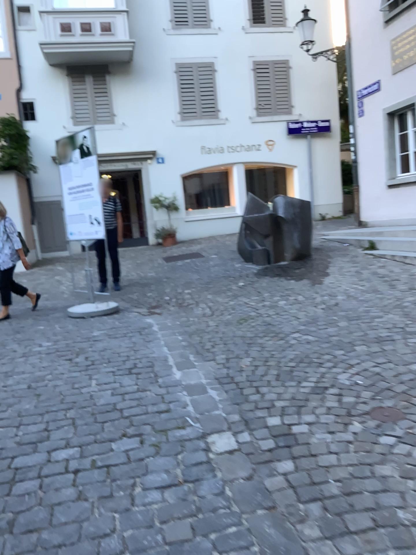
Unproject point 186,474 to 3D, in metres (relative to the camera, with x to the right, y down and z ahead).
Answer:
(-0.10, 0.96, 2.20)

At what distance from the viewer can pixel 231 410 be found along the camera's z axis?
2830mm

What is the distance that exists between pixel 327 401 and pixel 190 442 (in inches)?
33.9

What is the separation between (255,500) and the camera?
1.96 metres

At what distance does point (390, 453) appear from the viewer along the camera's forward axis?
216 cm

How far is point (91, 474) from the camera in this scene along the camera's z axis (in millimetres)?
2262

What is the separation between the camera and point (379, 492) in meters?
1.91

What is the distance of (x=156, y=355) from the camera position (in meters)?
4.00

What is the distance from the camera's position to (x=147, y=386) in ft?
10.9

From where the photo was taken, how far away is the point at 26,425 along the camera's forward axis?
112 inches

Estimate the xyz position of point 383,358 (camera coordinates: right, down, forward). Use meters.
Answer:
(1.26, 0.62, 3.33)

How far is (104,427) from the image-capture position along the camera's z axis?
108 inches

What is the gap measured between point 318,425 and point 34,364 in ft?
8.39

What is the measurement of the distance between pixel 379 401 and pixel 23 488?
1946 millimetres

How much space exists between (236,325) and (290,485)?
8.82 ft

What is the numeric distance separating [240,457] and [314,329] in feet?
6.96

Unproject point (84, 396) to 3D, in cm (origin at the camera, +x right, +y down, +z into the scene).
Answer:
(-84, 86, 320)
